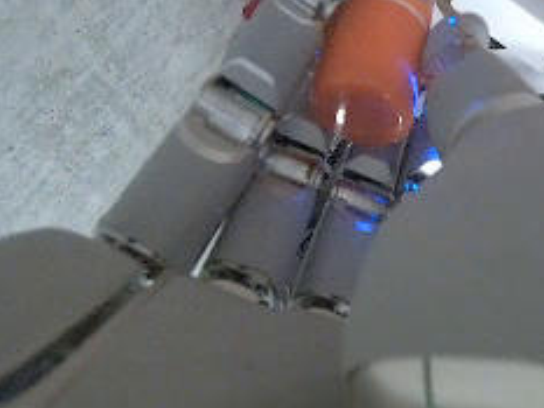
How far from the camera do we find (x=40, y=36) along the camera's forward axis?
620 millimetres

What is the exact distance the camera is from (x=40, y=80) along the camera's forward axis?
2.163 feet

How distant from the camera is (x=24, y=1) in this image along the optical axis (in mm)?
576

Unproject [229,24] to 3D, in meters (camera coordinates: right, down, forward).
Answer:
(-0.059, -0.272, 0.887)

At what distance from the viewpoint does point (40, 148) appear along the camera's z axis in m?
0.73

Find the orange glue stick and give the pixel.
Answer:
[379,12]

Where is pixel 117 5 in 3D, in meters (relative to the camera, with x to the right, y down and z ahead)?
(-0.168, -0.216, 0.675)

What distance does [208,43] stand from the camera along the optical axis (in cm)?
87.7

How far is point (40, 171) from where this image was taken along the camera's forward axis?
757 millimetres

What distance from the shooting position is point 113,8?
2.205 ft

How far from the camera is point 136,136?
87.8cm
